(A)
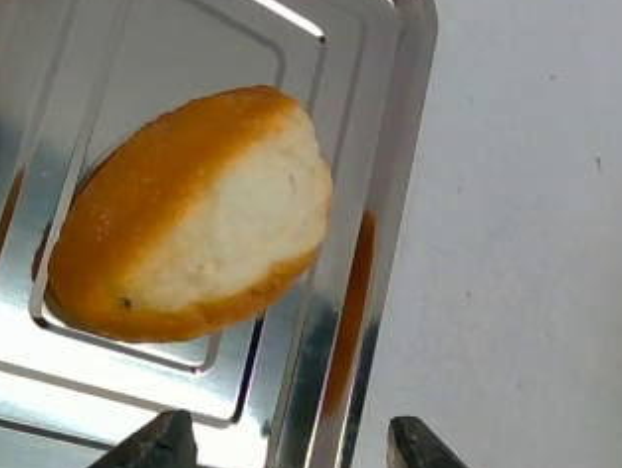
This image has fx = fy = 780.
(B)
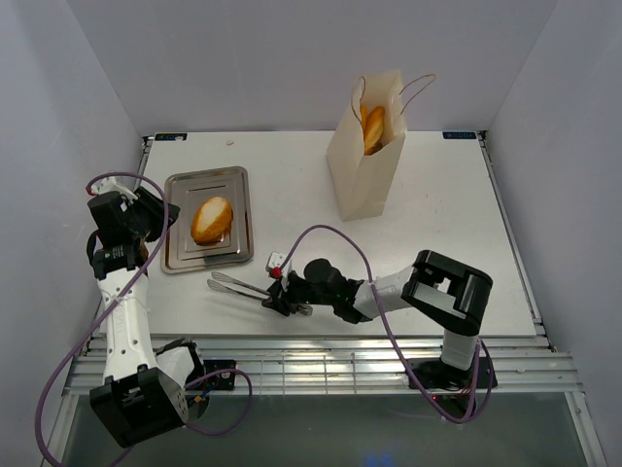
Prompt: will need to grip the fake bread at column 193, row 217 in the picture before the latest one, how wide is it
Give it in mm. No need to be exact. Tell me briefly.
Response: About 95 mm, judging by the image.

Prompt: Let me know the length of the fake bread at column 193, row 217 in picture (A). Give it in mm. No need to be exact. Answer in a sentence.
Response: I'd put the fake bread at column 193, row 217 in picture (A) at 134 mm.

